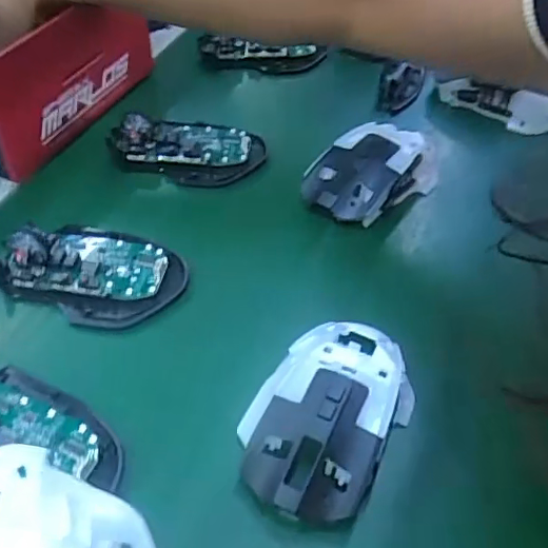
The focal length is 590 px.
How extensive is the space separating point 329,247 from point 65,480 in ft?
0.950

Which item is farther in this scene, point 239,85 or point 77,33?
point 239,85

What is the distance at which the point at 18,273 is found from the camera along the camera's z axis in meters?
0.346

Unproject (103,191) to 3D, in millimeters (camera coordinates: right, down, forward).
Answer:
(-124, -60, 420)

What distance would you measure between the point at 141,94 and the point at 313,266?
0.247 m

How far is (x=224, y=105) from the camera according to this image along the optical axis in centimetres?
54.4

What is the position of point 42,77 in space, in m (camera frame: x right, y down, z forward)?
(-0.164, -0.139, 0.409)

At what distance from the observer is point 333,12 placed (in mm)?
378

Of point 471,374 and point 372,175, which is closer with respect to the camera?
point 471,374

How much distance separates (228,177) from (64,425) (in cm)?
21.9

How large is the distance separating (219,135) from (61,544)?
367 millimetres

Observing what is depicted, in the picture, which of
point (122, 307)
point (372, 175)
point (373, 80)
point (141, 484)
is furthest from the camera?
point (373, 80)

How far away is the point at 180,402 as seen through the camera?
0.317m

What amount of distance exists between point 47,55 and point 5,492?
344mm

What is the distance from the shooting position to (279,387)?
0.928 feet

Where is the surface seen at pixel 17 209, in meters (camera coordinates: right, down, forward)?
(-0.182, -0.046, 0.405)

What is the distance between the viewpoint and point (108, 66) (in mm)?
470

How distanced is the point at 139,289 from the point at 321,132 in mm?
273

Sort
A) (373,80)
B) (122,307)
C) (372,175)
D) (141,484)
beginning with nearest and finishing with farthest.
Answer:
1. (141,484)
2. (122,307)
3. (372,175)
4. (373,80)

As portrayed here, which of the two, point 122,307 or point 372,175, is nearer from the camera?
point 122,307

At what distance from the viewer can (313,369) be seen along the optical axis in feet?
0.935

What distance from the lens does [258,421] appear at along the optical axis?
27.6 centimetres

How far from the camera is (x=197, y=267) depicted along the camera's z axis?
1.229 feet
